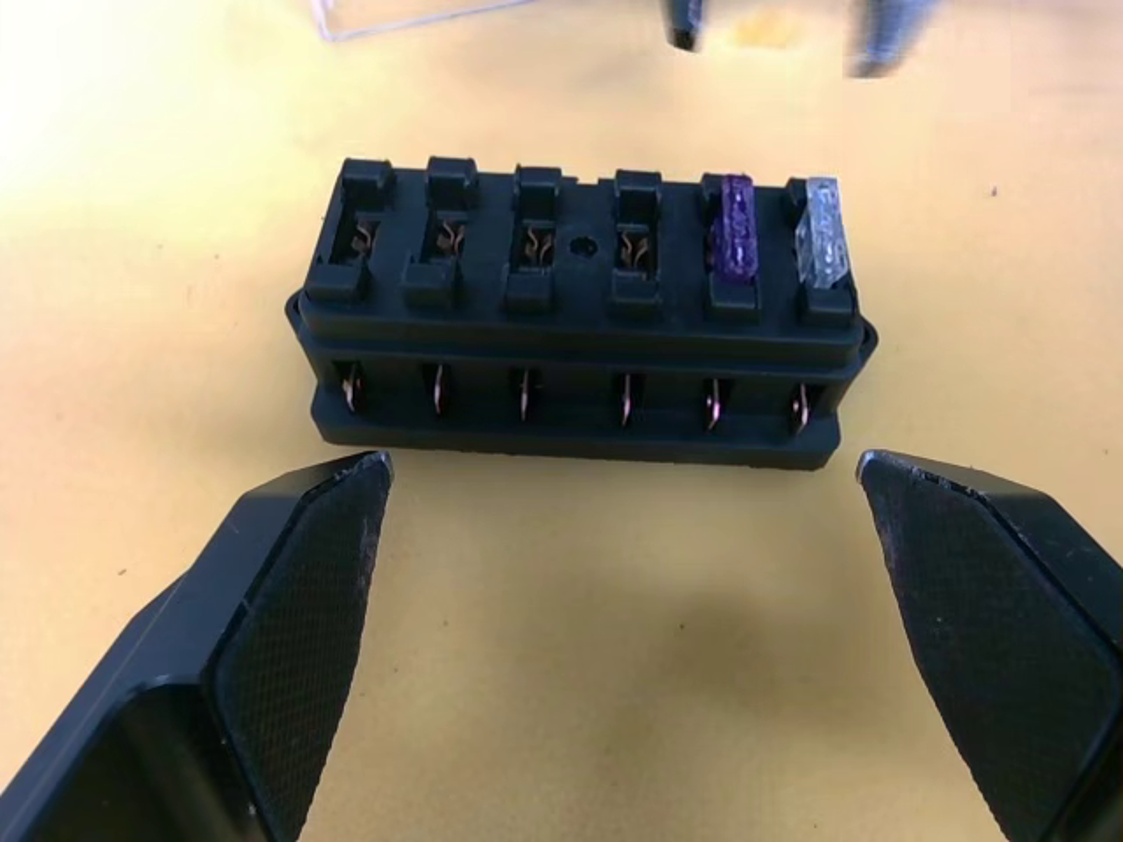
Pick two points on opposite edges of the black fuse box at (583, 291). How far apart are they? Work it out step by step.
Actual size ≈ 4.7 cm
Endpoints: (574, 455), (589, 183)
Size in pixels = √((589 − 574)² + (455 − 183)²) = 272 px
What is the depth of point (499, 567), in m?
0.113
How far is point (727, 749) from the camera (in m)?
0.097
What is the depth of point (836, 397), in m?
0.112
